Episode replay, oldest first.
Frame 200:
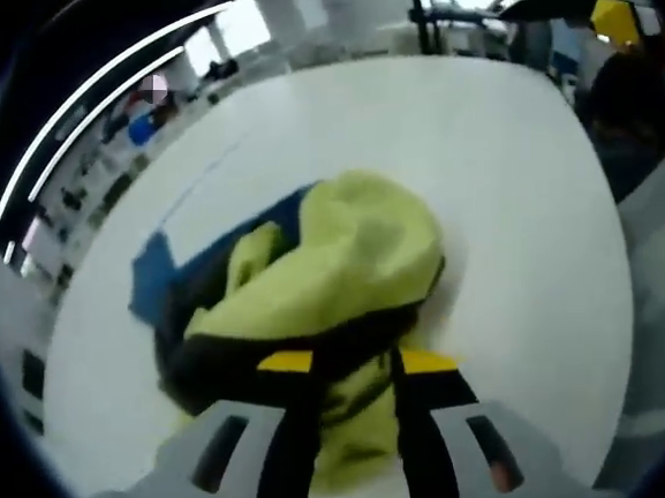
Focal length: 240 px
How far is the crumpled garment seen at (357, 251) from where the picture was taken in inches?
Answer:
4
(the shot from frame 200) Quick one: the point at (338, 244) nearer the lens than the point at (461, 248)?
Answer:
yes
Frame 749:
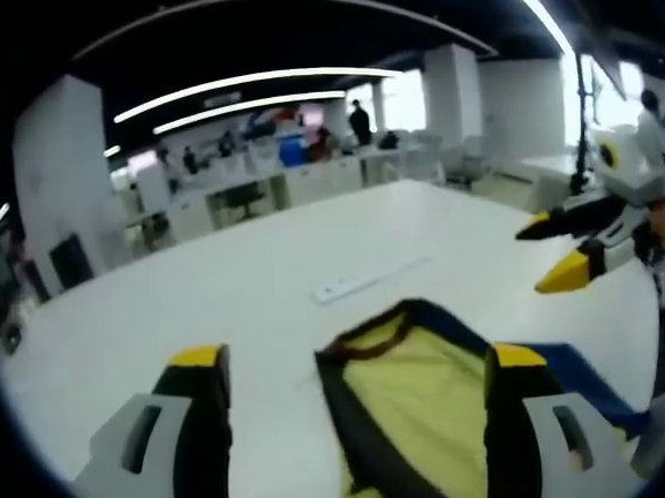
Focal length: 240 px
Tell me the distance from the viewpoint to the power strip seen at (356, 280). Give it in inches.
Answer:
19
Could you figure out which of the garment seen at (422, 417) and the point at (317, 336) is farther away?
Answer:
point at (317, 336)
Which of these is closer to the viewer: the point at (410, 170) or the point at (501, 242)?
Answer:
point at (501, 242)
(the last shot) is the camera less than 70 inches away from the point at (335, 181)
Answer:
no
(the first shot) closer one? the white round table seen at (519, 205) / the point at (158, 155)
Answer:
white round table seen at (519, 205)
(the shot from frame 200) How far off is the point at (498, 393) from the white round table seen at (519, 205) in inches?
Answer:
6
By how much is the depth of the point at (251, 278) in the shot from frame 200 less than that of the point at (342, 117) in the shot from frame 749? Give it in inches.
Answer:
262
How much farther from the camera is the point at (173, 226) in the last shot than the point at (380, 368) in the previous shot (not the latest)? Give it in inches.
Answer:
68
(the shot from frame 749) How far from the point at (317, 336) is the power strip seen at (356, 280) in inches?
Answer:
6
